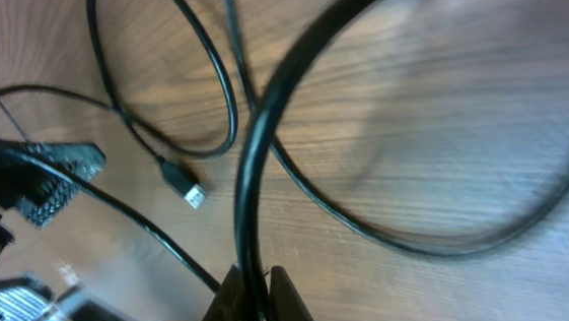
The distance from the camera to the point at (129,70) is 8.7 inches.
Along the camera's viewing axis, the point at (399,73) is 5.1 inches out.
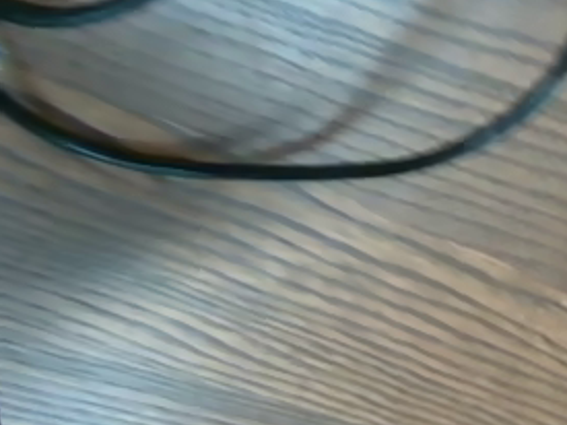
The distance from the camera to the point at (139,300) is 7.9 inches.
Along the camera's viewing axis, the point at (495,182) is 8.6 inches out.
